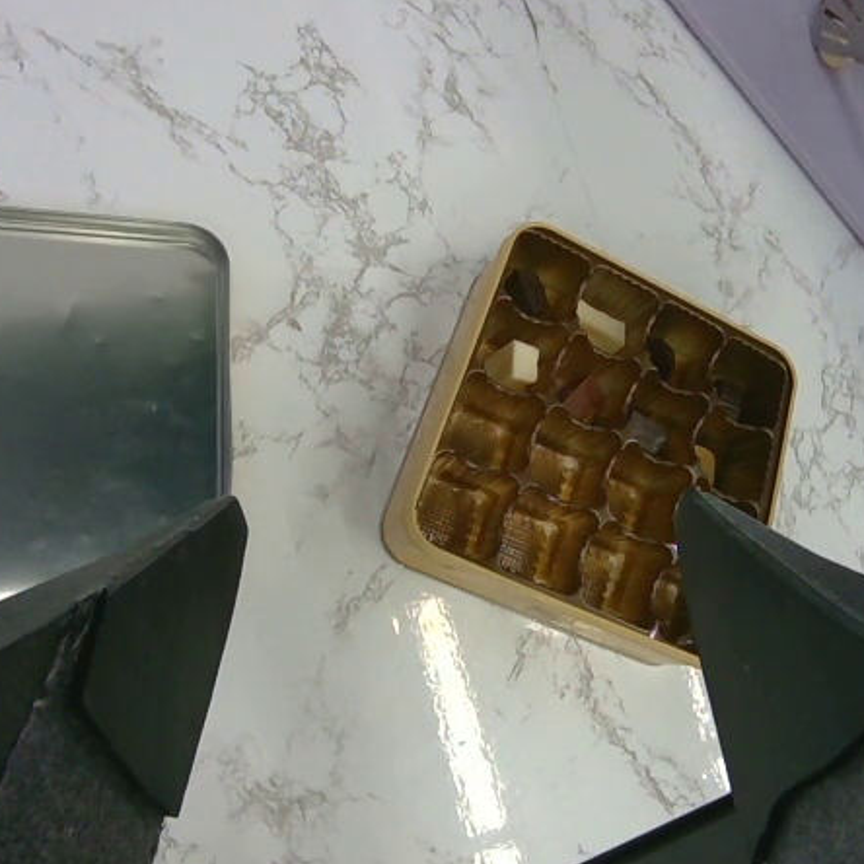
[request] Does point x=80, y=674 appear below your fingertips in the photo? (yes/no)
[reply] Yes.
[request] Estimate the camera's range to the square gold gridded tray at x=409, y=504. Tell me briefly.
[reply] Estimated at 33.1 centimetres.
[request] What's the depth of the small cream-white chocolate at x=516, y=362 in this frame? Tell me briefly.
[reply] Maybe 38.1 centimetres.
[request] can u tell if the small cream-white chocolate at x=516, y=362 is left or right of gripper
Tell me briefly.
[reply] Right.
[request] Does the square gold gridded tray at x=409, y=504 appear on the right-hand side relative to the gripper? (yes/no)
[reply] no
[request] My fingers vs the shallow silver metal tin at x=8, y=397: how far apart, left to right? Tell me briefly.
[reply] Close to 20.2 centimetres to the left.
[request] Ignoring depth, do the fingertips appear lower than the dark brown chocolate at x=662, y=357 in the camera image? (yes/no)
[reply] Yes.
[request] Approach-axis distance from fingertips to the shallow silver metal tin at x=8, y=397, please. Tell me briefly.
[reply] 14.3 centimetres or so.
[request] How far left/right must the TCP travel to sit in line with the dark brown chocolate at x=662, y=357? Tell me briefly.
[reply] 11.5 centimetres to the right.
